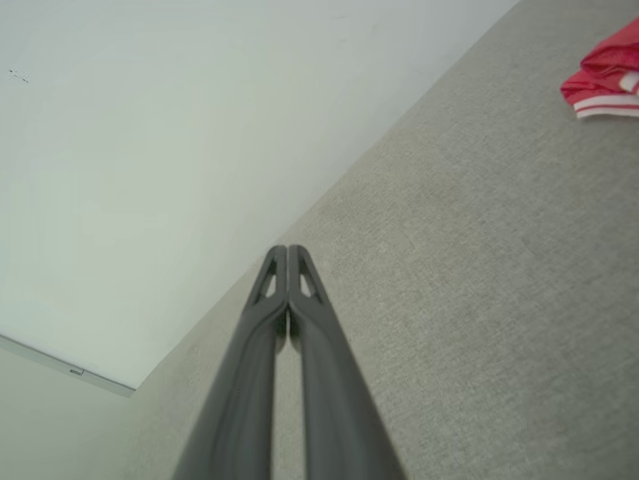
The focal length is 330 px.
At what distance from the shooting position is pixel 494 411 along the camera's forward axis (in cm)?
16.3

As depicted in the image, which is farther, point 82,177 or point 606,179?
point 82,177

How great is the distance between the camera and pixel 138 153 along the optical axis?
60.5cm

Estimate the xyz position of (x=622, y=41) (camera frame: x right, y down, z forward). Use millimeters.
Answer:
(153, -100, 171)

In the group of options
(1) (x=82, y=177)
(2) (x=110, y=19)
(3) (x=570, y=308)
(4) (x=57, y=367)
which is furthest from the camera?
(4) (x=57, y=367)

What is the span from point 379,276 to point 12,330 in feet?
3.701

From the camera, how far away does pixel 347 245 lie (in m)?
0.323

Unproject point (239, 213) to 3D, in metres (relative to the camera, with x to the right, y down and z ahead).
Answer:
(-0.174, -0.059, 0.691)

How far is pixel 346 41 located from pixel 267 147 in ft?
0.730

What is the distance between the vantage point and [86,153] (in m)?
0.594

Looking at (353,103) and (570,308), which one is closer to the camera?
(570,308)

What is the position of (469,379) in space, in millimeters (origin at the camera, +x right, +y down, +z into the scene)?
(78, 72, 178)

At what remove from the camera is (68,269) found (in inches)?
29.05

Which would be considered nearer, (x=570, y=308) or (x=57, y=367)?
(x=570, y=308)

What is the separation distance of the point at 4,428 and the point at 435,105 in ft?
3.993

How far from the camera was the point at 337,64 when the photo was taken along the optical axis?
1.821 ft

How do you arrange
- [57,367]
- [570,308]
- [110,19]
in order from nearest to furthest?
[570,308] < [110,19] < [57,367]

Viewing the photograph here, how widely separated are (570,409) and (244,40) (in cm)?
59.6

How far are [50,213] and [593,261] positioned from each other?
0.879m

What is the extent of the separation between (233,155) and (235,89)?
12.1 centimetres

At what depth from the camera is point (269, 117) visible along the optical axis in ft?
1.940

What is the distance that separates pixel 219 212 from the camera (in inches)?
27.05

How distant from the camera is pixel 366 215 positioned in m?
0.333
